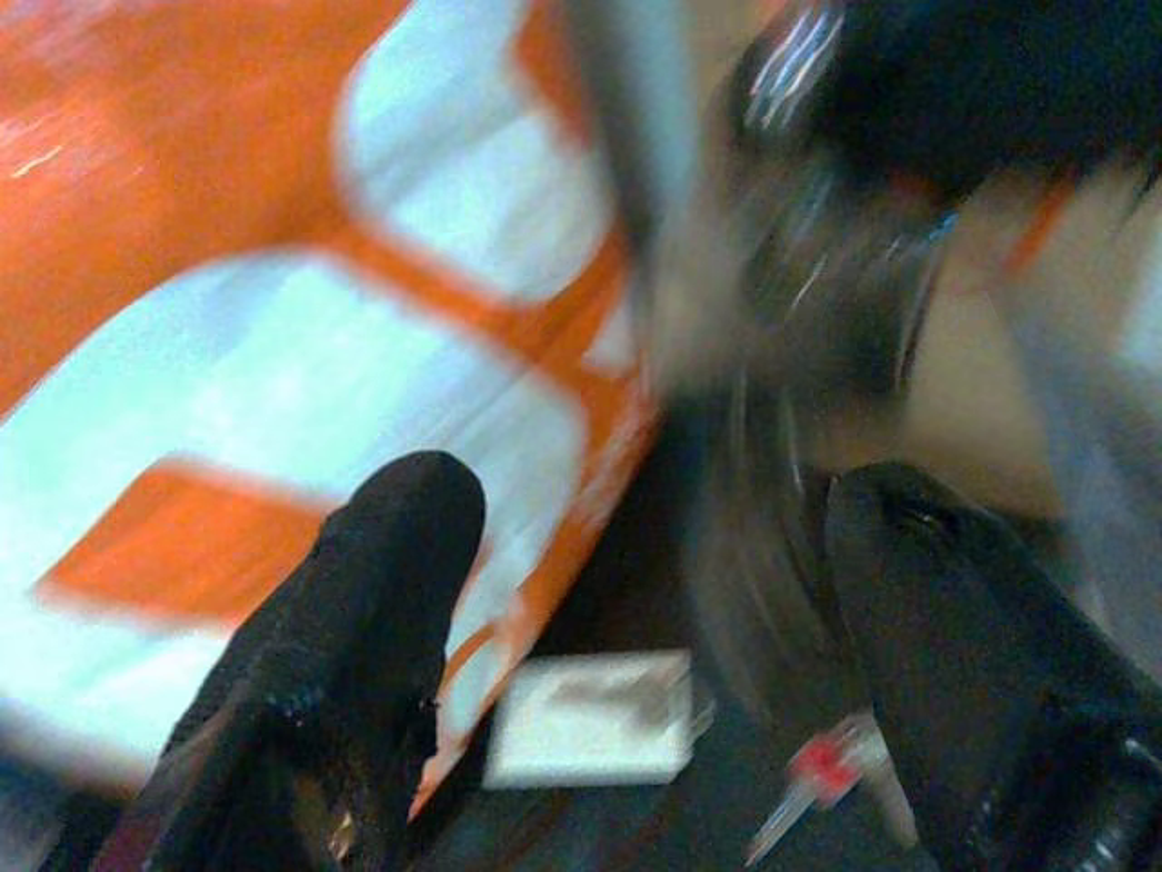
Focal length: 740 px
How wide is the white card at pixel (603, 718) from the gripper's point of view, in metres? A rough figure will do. 0.06m.
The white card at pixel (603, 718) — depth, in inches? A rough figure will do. 12in.
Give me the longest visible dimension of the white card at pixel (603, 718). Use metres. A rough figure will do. 0.09m.
